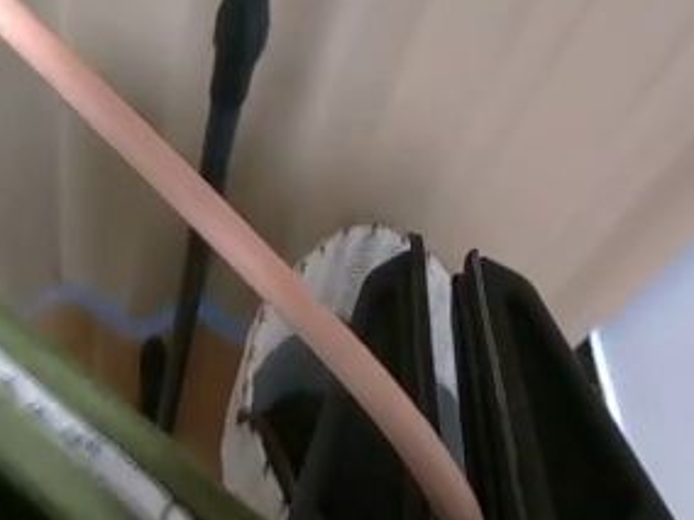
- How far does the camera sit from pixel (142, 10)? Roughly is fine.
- 81 cm
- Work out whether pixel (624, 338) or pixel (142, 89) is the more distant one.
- pixel (624, 338)
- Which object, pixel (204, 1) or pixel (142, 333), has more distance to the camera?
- pixel (142, 333)
